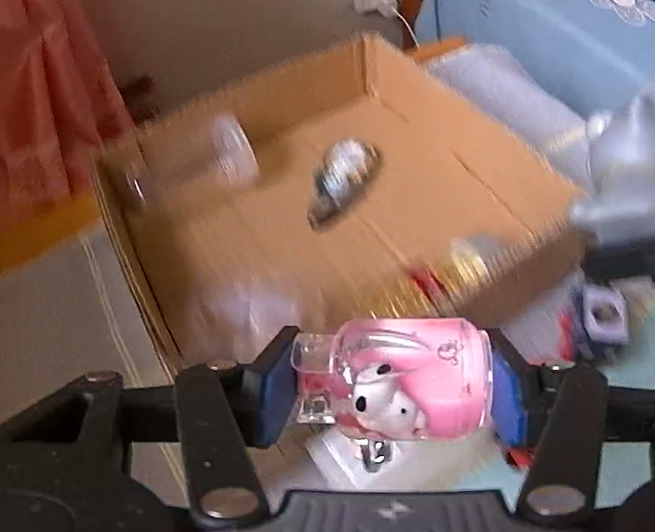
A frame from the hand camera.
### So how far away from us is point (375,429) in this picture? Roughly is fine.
13cm.

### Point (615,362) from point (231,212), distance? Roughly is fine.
Around 29cm, point to point.

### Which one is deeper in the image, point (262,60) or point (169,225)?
Probably point (262,60).

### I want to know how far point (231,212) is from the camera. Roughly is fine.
About 41cm.

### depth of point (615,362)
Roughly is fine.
Close to 31cm.

